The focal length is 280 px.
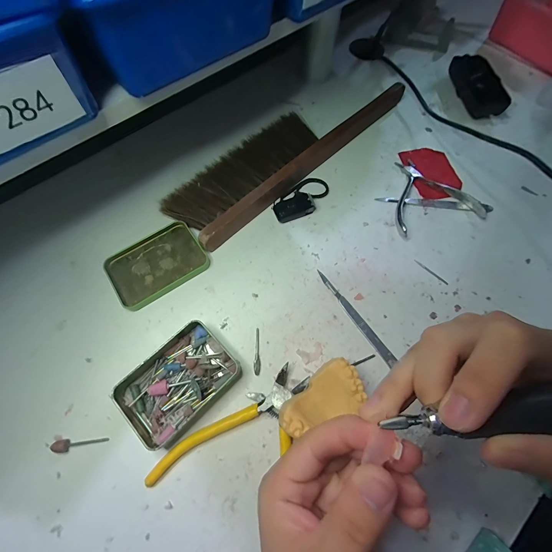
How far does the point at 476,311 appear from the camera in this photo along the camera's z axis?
0.29 m

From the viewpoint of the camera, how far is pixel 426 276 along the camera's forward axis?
309mm

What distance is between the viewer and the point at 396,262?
12.41 inches

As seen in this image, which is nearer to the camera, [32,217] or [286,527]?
[286,527]

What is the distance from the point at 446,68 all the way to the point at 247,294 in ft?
1.55

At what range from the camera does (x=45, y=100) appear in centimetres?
17.4

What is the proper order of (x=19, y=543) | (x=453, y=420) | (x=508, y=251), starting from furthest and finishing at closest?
(x=508, y=251) > (x=19, y=543) > (x=453, y=420)

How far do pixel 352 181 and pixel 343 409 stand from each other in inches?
10.57

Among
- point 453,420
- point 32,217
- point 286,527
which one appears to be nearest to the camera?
point 453,420

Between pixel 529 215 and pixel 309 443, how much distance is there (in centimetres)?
38.0

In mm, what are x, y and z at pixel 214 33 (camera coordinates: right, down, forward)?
(-45, -180, 210)

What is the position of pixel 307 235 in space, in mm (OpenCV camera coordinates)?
(36, -47, 329)

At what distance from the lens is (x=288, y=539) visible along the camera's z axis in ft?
0.48

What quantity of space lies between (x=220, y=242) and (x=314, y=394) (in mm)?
179

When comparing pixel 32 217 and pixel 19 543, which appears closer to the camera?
pixel 19 543

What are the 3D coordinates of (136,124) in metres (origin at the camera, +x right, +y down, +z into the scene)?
(-0.197, -0.214, 0.399)

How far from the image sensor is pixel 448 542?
21.9 cm

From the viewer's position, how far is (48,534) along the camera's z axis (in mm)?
219

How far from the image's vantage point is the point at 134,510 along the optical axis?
226mm

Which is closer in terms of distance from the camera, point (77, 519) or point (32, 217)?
point (77, 519)

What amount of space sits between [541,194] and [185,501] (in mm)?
507

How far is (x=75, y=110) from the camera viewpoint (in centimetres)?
18.8

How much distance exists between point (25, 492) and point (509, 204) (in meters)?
0.57
